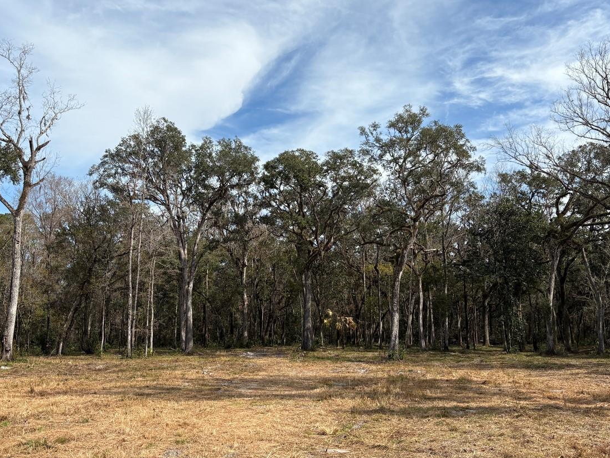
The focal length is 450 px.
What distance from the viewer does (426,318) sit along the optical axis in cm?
4610

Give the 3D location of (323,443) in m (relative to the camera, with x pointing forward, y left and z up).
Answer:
(7.02, -0.29, -3.37)

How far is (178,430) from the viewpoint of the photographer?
7.67m

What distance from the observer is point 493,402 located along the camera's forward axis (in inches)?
414

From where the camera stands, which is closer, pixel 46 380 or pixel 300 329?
pixel 46 380

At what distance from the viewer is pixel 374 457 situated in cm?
626

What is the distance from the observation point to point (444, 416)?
8.98 meters

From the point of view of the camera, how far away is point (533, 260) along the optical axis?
97.1ft

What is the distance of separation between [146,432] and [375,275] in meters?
32.8

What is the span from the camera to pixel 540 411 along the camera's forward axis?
30.6 feet

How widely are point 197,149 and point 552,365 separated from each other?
22.4 m

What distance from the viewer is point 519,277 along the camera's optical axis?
29128mm

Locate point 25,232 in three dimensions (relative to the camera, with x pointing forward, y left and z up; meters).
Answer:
(34.39, 21.56, -0.28)

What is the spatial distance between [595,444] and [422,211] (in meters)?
19.6

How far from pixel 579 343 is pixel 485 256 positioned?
70.6ft

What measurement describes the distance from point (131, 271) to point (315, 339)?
20.2 meters

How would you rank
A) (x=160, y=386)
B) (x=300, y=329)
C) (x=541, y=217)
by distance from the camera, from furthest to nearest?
(x=300, y=329), (x=541, y=217), (x=160, y=386)

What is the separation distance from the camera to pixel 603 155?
28385 mm

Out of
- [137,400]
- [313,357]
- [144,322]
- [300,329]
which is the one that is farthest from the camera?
[300,329]

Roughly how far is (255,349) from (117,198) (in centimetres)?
1408

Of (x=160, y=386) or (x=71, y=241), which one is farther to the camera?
(x=71, y=241)

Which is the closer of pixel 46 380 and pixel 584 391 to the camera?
pixel 584 391

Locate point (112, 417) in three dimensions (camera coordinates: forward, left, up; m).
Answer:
(8.66, 3.78, -3.69)
